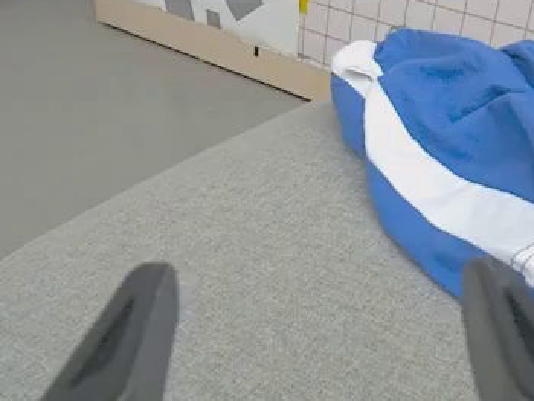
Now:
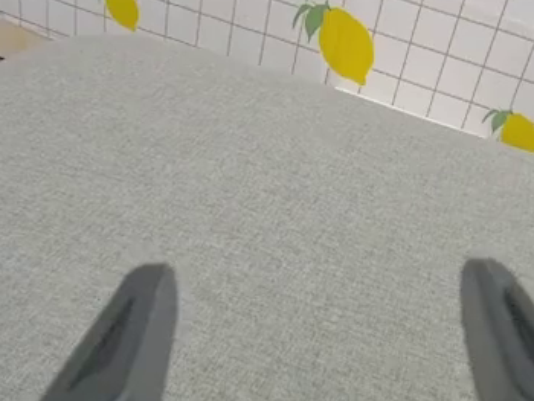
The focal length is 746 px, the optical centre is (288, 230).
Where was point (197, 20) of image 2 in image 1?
hidden
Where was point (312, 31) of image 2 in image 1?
out of view
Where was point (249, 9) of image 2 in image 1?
out of view
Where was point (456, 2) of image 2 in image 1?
out of view
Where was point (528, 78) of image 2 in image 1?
out of view
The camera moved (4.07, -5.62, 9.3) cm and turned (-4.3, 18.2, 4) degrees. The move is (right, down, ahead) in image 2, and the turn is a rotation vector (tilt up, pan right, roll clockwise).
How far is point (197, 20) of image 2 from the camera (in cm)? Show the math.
In image 1: hidden, so can't triangulate
Depth by eye ≈ 102.4 cm
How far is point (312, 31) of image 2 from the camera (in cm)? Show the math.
In image 1: out of view, so can't triangulate
Depth by eye ≈ 97.8 cm
